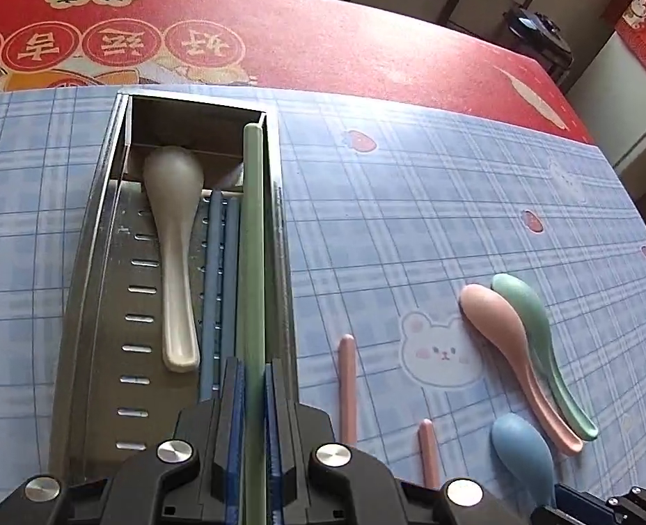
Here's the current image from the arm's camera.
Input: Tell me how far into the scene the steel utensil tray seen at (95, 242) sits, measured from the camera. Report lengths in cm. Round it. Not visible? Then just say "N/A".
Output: 17 cm
